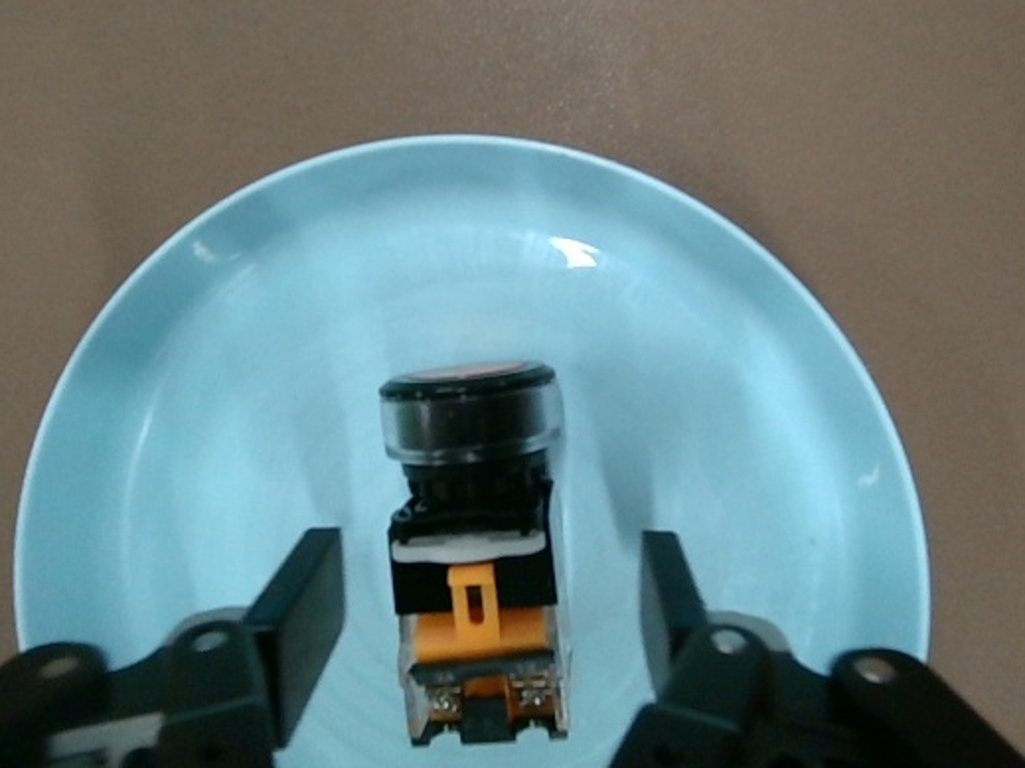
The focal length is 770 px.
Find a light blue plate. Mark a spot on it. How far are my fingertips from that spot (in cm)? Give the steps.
Where the fingertips would meet: at (489, 591), depth ≈ 16.4 cm
Light blue plate: at (208, 431), depth ≈ 17.1 cm
Ahead = object depth - fingertip depth = 17.1 - 16.4 = 0.7 cm
Right of the fingertips ≈ -6.4 cm
Down from the fingertips ≈ -3.3 cm
Straight-line distance = sqrt(ahead^2 + right^2 + down^2) = sqrt(0.7^2 + (-6.4)^2 + (-3.3)^2) = 7.2 cm
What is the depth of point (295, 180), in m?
0.155
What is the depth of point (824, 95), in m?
0.166
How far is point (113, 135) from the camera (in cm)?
17.5
